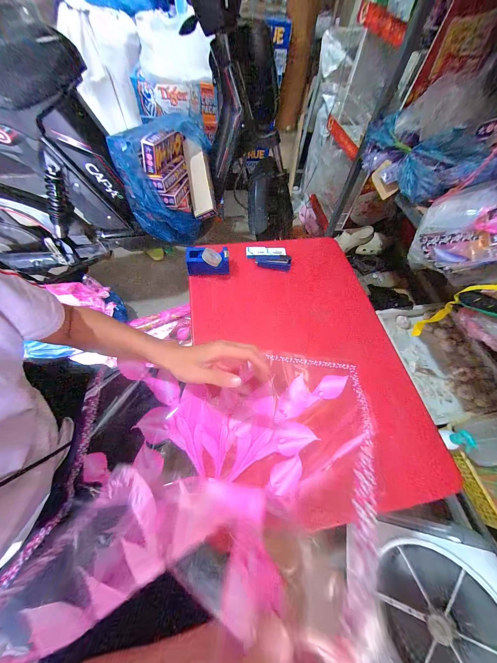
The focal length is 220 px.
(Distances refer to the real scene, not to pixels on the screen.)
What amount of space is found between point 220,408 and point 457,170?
813mm

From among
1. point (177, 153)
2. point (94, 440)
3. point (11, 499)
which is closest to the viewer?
point (11, 499)

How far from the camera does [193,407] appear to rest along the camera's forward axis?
409 mm

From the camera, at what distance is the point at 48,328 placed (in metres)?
0.344

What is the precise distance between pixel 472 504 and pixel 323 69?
1909 millimetres

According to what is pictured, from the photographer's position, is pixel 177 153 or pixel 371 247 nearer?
pixel 177 153

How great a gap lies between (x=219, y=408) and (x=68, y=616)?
273mm

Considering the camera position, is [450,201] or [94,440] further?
[450,201]

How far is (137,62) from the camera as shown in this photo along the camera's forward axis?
1.027 metres

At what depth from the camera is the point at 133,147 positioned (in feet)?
2.243

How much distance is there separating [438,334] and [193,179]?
1.174m

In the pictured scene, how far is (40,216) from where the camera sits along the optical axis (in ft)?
2.658

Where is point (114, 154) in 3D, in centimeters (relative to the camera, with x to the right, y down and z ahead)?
(-42.4, -56.0, 68.9)

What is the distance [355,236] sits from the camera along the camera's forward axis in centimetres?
111.8

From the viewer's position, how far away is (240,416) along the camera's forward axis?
401 millimetres

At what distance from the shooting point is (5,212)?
0.798 metres

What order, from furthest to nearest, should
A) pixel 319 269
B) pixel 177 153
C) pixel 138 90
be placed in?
1. pixel 138 90
2. pixel 177 153
3. pixel 319 269

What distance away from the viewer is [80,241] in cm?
87.4

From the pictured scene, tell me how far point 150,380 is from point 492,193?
0.895 meters

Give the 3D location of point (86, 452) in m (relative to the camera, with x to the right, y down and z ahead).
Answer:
(-0.289, 0.216, 0.388)

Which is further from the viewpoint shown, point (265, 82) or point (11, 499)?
point (265, 82)

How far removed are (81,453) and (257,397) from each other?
328mm

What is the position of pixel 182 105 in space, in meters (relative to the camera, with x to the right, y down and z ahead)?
(-0.295, -1.014, 0.980)
